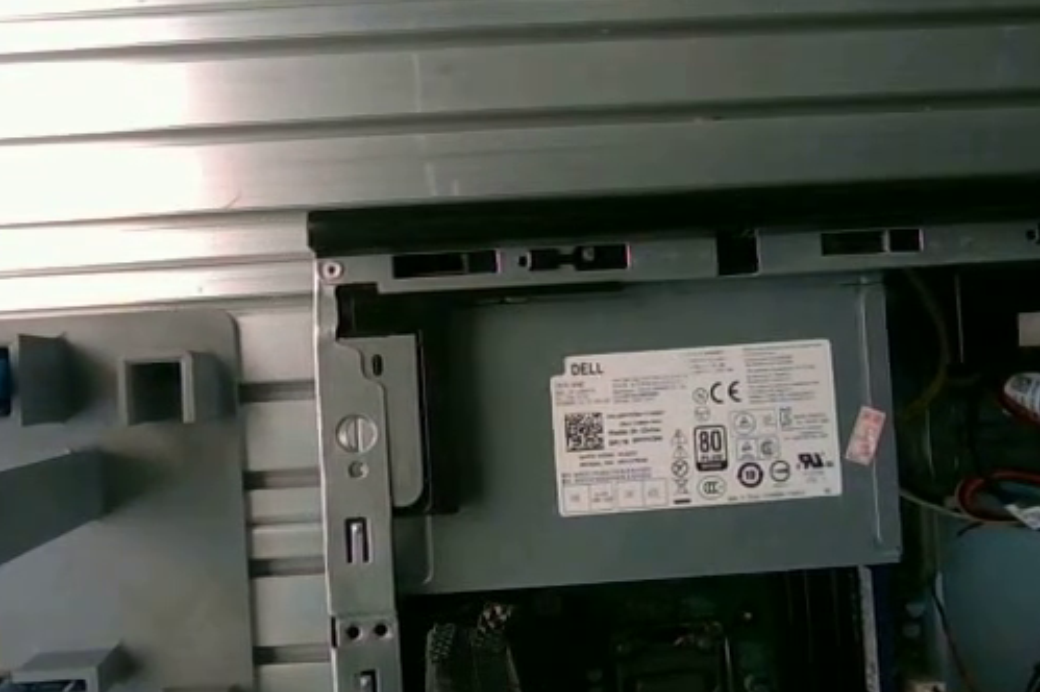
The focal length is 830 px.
**Tell me the actual length of the white sticker at (707, 424). Reply in plain English.**
About 7.7 centimetres, I think.

**Could you tell me whether the white sticker at (707, 424) would fit into a gap 7 centimetres wide?**
yes

**How much distance separates the camera from the white sticker at (707, 424)? Reply in plain English.**
It's roughly 22.1 centimetres from the lens.

